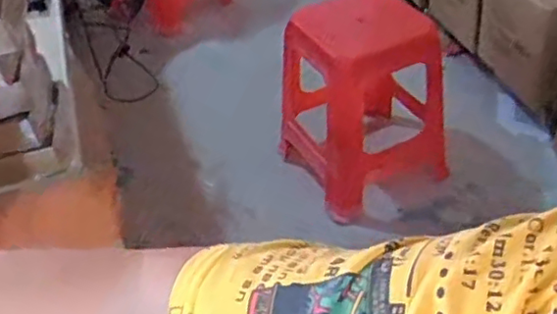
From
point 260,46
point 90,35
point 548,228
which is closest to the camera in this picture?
point 548,228

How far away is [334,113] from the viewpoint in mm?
1670

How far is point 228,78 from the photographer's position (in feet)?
7.234

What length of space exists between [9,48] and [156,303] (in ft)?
1.610

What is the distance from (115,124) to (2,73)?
840 millimetres

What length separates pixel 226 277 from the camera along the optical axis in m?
0.285

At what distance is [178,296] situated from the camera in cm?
28.7

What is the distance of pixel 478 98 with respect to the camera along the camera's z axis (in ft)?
5.985

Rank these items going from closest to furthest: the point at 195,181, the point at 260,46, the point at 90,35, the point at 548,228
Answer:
the point at 548,228, the point at 90,35, the point at 195,181, the point at 260,46

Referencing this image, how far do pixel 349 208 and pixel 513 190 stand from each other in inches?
17.85

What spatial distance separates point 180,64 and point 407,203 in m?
0.985

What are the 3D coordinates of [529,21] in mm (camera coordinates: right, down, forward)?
(652, -354, 1585)

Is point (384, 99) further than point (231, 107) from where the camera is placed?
No

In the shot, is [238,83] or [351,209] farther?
[238,83]

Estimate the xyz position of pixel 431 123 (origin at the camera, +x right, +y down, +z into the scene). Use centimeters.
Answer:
(41.8, -9.2, 166.8)

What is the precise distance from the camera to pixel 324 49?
58.75 inches

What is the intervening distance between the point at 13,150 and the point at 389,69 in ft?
3.302

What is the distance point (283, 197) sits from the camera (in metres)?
1.658

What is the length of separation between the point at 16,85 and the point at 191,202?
0.936 metres

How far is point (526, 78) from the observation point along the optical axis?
173.0 cm

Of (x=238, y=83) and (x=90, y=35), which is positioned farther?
(x=238, y=83)

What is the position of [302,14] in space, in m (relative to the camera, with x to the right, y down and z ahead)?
(0.061, -0.357, 1.558)

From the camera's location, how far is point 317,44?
1.498 meters
